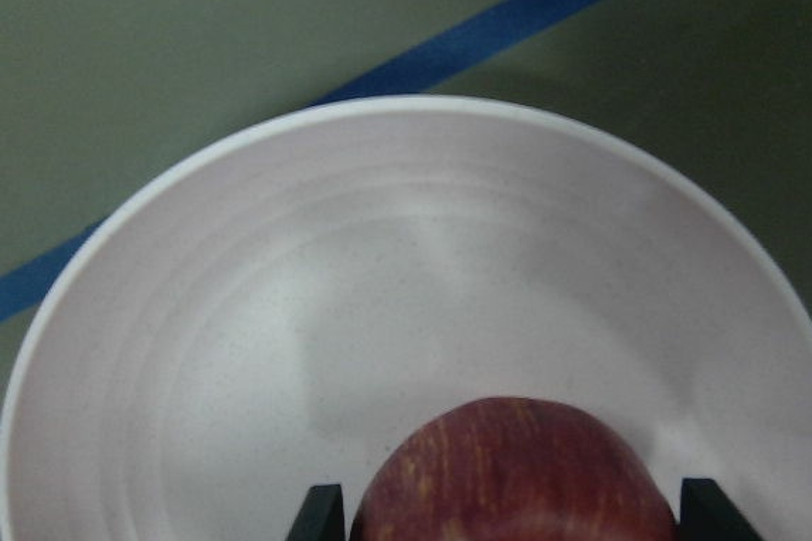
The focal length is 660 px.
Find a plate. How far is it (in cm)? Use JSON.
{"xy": [354, 269], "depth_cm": 16.1}
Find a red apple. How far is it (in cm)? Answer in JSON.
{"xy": [515, 504], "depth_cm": 12.4}
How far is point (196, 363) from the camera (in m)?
0.16
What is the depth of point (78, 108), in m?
0.16
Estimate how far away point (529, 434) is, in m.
0.14
